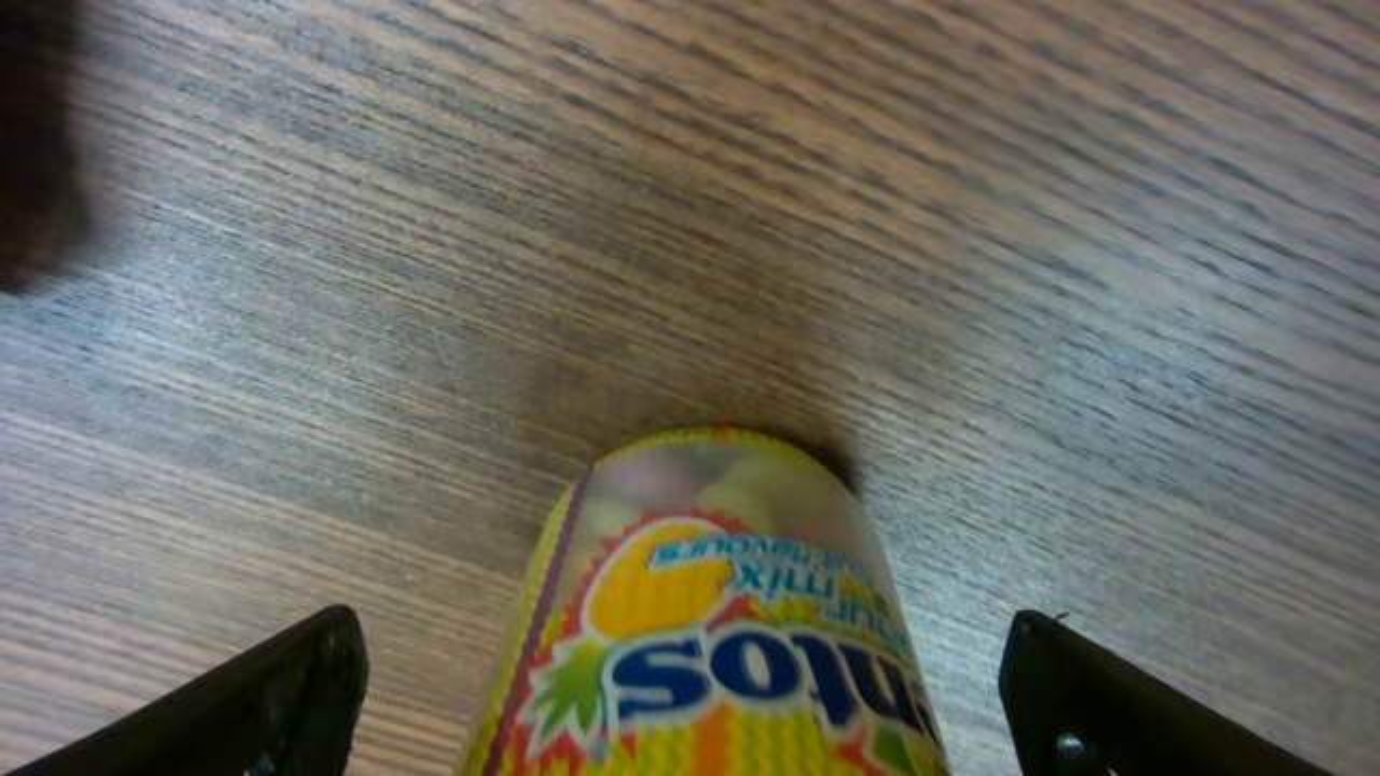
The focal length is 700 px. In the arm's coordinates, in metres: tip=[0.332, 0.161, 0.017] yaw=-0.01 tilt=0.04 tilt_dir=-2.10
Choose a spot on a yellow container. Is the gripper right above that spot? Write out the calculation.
Yellow container: at (712, 656)
Spot straight below the gripper: (687, 508)
Gap right in the image ≈ 0.003 m
Gap up in the image ≈ 0.017 m, ignoring height (the point only appears below the landing spot because of the viewpoint)
Image right, in the arm's axes = (cos(yaw), sin(yaw)) = (cos(-0.01), sin(-0.01)) = (1.000, -0.010)
Image up, in the arm's axes = (-sin(yaw), cos(yaw)) = (0.010, 1.000)
Move = gap right * image right + gap up * image up = 0.003 * (1.000, -0.010) + 0.017 * (0.010, 1.000) = (0.003, 0.017) m
Goal = tip + move = (0.332, 0.161) + (0.003, 0.017) = (0.335, 0.178) m
Length of the move = sqrt(0.003^2 + 0.017^2) = 0.017 m
Lined up (within 0.02 m)? 0.017 < 0.02, so yes
